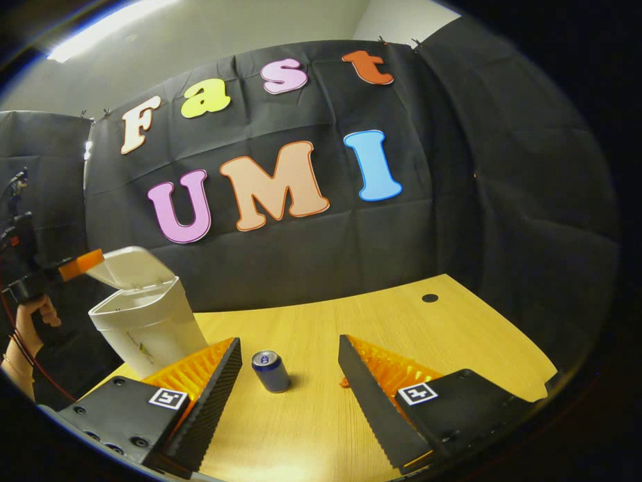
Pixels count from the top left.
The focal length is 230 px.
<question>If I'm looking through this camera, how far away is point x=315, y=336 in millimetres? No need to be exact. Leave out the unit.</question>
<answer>568</answer>
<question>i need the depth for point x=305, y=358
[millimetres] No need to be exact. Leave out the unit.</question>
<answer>479</answer>
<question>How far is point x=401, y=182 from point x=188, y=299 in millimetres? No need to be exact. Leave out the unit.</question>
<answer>986</answer>
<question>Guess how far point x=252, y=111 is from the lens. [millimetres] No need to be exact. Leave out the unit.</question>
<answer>705</answer>
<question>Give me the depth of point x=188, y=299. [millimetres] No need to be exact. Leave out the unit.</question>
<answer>824</answer>
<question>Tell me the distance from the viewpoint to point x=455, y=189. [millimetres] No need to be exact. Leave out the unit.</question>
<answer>750</answer>
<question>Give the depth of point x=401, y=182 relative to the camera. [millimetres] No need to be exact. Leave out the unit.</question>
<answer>748</answer>
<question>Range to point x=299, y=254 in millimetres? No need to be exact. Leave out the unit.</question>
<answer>793</answer>
